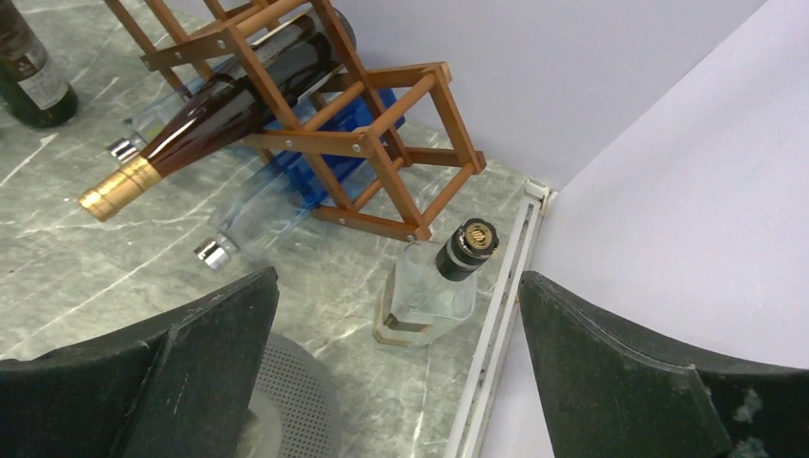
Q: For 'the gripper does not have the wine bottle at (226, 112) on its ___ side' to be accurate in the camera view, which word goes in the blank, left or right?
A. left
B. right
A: B
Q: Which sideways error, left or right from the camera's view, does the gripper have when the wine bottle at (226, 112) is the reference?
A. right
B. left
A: A
